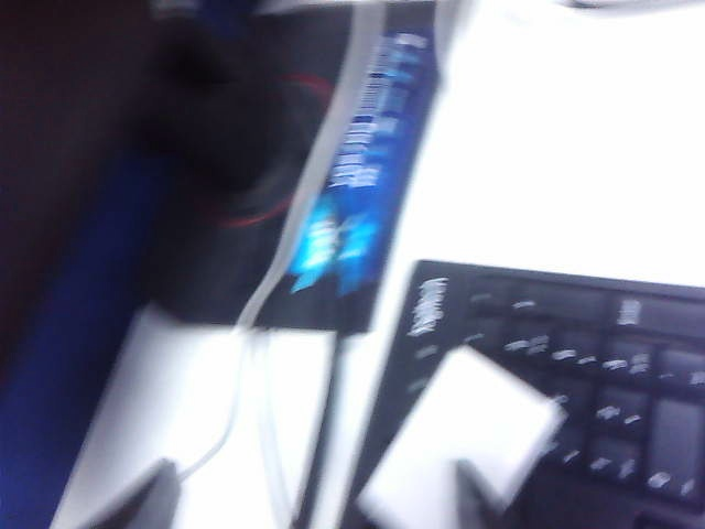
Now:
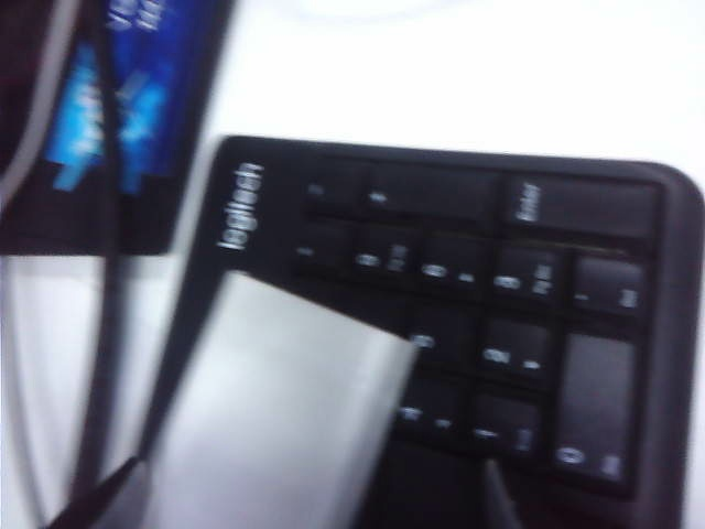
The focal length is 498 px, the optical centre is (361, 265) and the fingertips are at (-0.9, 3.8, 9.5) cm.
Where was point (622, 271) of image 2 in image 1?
[695, 360]
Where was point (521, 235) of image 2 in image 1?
[625, 333]
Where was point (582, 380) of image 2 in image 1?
[667, 430]
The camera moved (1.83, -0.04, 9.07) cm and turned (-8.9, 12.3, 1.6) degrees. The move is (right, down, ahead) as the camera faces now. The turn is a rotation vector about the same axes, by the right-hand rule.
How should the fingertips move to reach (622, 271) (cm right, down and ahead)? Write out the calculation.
In image 1: (695, 360)
Lens distortion: small
Corrected for the turn = (695, 360) rotated by (8.9, -12.3, -1.6) degrees = (555, 269)
Disparity in x = 555 - 622 = -67 px
Pixels from centre = 555 - 361 = 194 px
Depth = (focal length * move right - pixels from centre * move ahead) / disparity = (498 * 1.83 - 194 * 9.07) / (-67) = (911.34 - 1759.58) / (-67) = -848.24 / (-67) = 12.7 cm
Right of the camera = (x - centre x) * depth / focal length = (622 - 361) * 12.7 / 498 = 6.7 cm
Down from the camera = (y - centre y) * depth / focal length = (271 - 265) * 12.7 / 498 = 0.2 cm
From the fingertips = (right, down, depth) - fingertips = (6.7, 0.2, 12.7) - (-0.9, 3.8, 9.5) = (7.6, -3.6, 3.2) cm
Is that point where the fingertips would close? no
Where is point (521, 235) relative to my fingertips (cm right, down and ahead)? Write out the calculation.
In image 1: (625, 333)
Lens distortion: small, but the parallax is too slight for a reliable depth
Depth ≈ 13.0 cm
Right of the camera = (x - centre x) * depth / focal length = (521 - 361) * 13.0 / 498 = 4.2 cm
Down from the camera = (y - centre y) * depth / focal length = (235 - 265) * 13.0 / 498 = -0.8 cm
From the fingertips = (right, down, depth) - fingertips = (4.2, -0.8, 13.0) - (-0.9, 3.8, 9.5) = (5.1, -4.6, 3.5) cm
Is that point where the fingertips would close? no
